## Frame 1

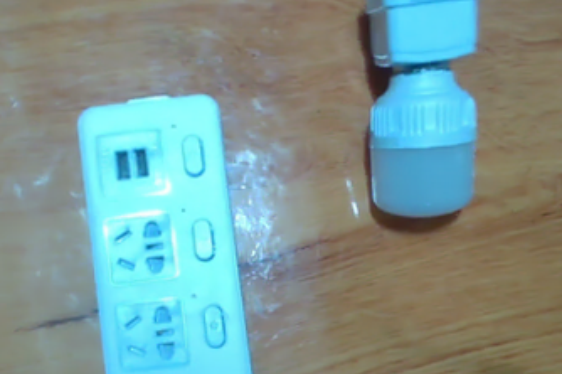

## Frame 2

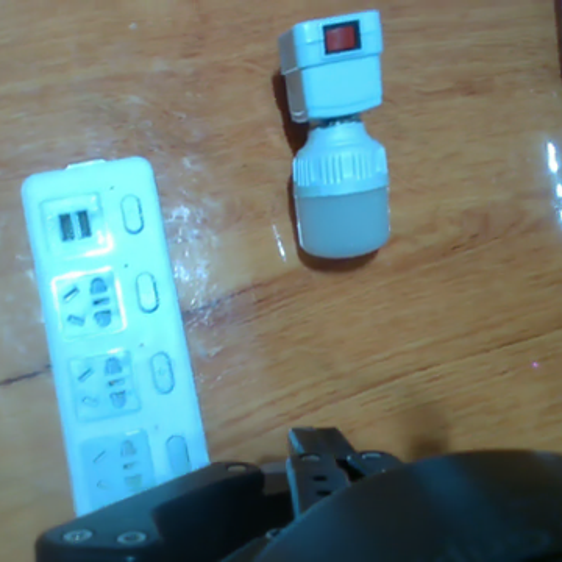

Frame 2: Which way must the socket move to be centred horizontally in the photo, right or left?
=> right
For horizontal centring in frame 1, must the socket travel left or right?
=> right
